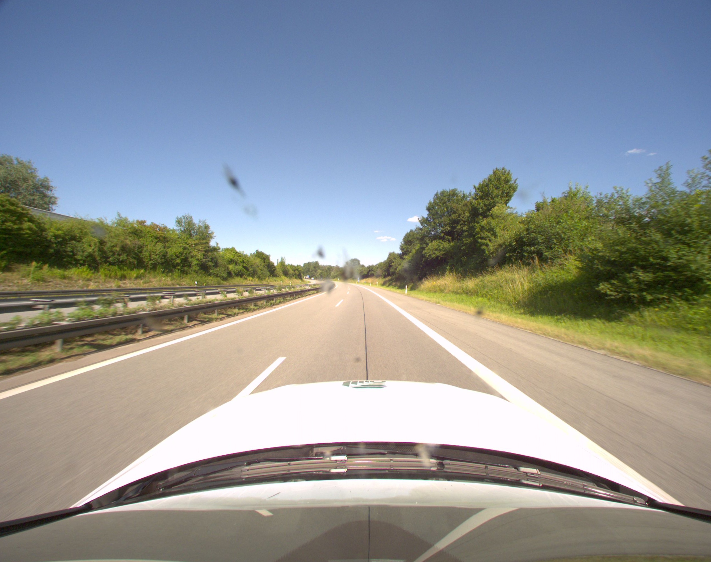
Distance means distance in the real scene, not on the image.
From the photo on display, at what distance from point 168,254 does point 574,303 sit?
40.1 metres

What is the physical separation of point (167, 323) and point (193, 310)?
2.79 ft

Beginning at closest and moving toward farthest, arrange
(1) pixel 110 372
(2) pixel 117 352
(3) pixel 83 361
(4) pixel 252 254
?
(1) pixel 110 372
(3) pixel 83 361
(2) pixel 117 352
(4) pixel 252 254

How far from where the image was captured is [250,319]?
1187 centimetres

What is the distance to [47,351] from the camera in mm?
5506

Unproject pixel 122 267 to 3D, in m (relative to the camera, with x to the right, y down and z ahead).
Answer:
(-23.78, -1.18, 26.53)

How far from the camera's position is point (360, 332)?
797 centimetres

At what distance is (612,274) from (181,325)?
15.8 metres

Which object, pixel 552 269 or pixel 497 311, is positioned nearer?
pixel 497 311

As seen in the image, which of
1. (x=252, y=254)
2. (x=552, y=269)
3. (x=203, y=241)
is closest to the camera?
(x=552, y=269)

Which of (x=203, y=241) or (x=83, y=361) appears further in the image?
(x=203, y=241)

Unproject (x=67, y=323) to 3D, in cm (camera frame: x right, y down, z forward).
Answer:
(-615, 91, 559)

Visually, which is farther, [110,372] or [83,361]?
[83,361]

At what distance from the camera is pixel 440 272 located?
3711 centimetres

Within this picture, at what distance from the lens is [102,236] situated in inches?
1016

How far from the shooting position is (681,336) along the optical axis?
687 centimetres

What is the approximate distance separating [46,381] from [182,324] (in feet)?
16.7

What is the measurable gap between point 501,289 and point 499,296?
87 cm

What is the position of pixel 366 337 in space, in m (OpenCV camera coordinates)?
(0.15, 1.55, 7.24)

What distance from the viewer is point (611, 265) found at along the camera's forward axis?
31.7ft

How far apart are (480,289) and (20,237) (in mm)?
33607

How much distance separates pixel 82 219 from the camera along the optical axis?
25.4 meters

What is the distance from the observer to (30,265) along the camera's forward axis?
19.4 meters
